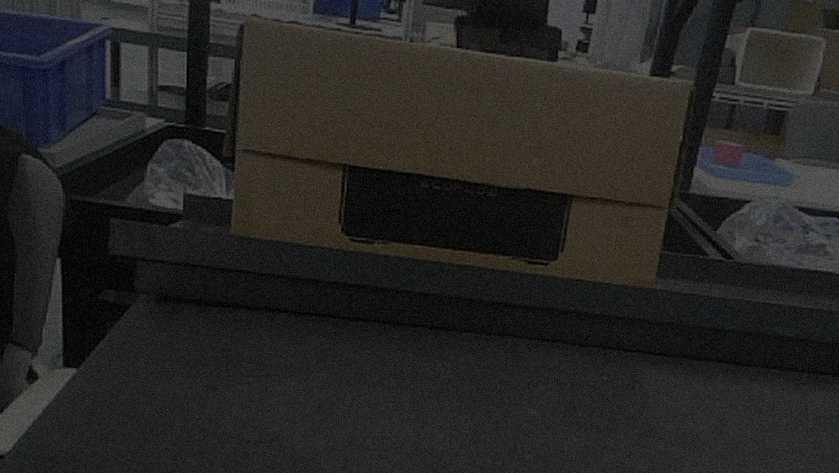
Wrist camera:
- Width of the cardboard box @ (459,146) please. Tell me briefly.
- About 8.4 in.
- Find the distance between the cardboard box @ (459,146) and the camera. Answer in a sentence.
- The camera is 35.2 in from the cardboard box @ (459,146).
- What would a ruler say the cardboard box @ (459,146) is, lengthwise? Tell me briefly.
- 18.1 in, roughly.
